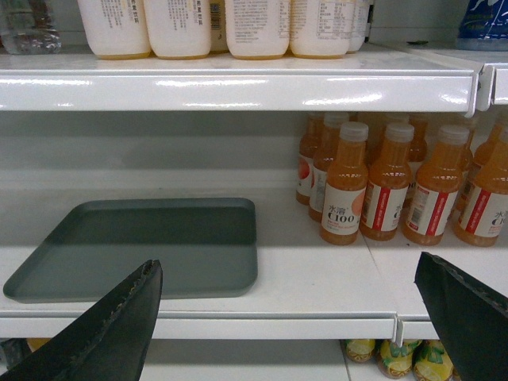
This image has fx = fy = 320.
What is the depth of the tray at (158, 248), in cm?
49.5
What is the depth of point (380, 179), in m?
0.484
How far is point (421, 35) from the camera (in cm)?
57.6
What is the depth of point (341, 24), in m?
0.302
